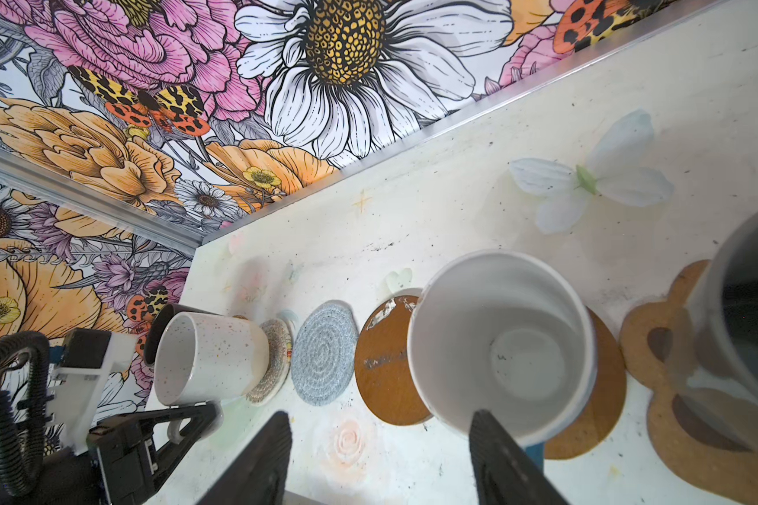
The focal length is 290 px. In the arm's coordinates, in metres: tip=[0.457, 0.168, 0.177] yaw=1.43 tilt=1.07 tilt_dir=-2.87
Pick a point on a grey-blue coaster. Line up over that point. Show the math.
Grey-blue coaster: at (326, 338)
Going straight down, the gripper lands at: (443, 423)
Error right in the picture ≈ -0.191 m
Error up in the picture ≈ 0.081 m
Picture right, in the arm's axes = (cos(yaw), sin(yaw)) = (cos(1.43), sin(1.43)) = (0.140, 0.990)
Picture up, in the arm's axes = (-sin(yaw), cos(yaw)) = (-0.990, 0.140)
Move = error right × picture right + error up × picture up = -0.191 × (0.140, 0.990) + 0.081 × (-0.990, 0.140) = (-0.107, -0.178) m
Goal = tip + move = (0.457, 0.168) + (-0.107, -0.178) = (0.350, -0.010) m
Distance to move = √((-0.107)² + (-0.178)²) = 0.208 m
Lined up before the move (within 0.02 m)? 0.208 ≥ 0.02, so no
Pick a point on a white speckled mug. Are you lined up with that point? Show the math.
White speckled mug: at (213, 350)
Going straight down, the gripper lands at: (443, 423)
Error right in the picture ≈ -0.264 m
Error up in the picture ≈ 0.063 m
Picture right, in the arm's axes = (cos(yaw), sin(yaw)) = (cos(1.43), sin(1.43)) = (0.140, 0.990)
Picture up, in the arm's axes = (-sin(yaw), cos(yaw)) = (-0.990, 0.140)
Move = error right × picture right + error up × picture up = -0.264 × (0.140, 0.990) + 0.063 × (-0.990, 0.140) = (-0.099, -0.253) m
Goal = tip + move = (0.457, 0.168) + (-0.099, -0.253) = (0.358, -0.085) m
Distance to move = √((-0.099)² + (-0.253)²) = 0.272 m
Lined up (within 0.02 m)? 0.272 ≥ 0.02, so no
